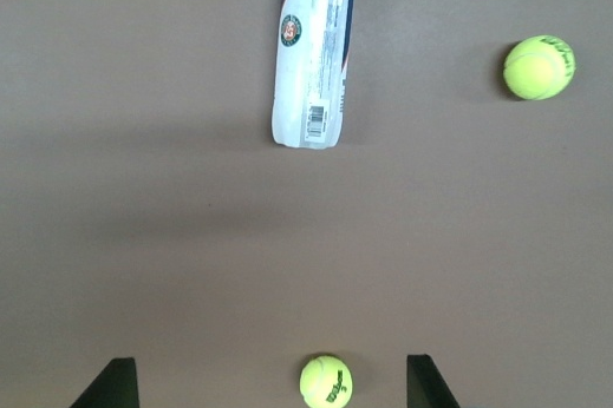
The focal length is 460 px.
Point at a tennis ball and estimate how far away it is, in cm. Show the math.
Position in the image: (540, 65)
Opposite edges: (516, 45), (561, 90)
Size in pixels = √((561 − 516)² + (90 − 45)²) = 64 px
Real size ≈ 6.7 cm
Depth = focal length × real size / size in pixels = 460 × 6.7 / 64 = 48.2 cm
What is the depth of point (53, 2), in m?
0.495
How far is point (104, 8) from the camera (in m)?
0.497
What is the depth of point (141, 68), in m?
0.515
